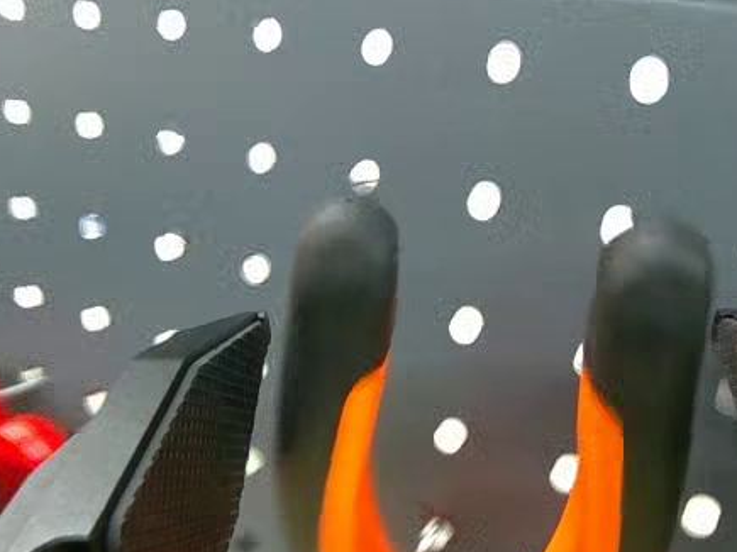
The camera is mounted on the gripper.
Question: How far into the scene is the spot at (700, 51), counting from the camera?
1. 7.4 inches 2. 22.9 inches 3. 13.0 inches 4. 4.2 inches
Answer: 4

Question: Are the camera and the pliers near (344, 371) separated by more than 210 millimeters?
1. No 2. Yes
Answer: 1

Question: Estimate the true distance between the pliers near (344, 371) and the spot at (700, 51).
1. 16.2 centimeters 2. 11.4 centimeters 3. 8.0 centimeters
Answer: 3

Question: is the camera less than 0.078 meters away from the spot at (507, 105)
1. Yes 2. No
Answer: 2

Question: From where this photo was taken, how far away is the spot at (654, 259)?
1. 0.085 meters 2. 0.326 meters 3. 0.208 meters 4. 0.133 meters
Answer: 1

